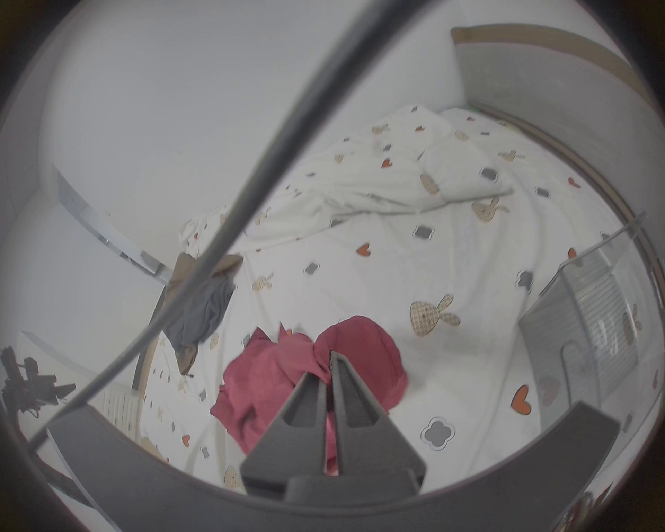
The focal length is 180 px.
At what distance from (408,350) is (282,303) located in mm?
316

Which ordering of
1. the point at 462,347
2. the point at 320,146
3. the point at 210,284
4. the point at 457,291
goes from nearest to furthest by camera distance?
the point at 462,347, the point at 457,291, the point at 210,284, the point at 320,146

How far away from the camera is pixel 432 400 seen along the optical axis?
0.201 m

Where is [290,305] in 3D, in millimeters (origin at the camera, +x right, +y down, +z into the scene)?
(-103, 96, 430)

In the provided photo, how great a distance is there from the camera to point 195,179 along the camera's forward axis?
36.01 inches

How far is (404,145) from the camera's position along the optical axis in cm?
51.4

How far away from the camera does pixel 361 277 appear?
377 mm

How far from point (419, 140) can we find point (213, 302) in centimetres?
85.3

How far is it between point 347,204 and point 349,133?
0.570 m

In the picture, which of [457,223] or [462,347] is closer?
[462,347]

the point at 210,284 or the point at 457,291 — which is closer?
the point at 457,291

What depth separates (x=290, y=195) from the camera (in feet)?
1.939

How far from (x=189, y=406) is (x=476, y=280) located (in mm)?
840

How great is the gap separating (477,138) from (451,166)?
0.319 metres

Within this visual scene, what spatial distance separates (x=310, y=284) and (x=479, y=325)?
359 millimetres

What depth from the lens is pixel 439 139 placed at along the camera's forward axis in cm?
40.5

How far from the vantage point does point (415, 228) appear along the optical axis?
376 millimetres

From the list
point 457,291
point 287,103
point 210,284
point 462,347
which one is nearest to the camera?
point 462,347

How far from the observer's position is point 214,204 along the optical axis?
1.071m

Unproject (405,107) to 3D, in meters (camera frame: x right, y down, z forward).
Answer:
(0.332, -0.717, 0.612)

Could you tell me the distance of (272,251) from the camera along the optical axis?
0.605m

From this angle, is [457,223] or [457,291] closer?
[457,291]

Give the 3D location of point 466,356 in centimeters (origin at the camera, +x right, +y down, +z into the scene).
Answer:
(19.9, 13.3, 21.1)
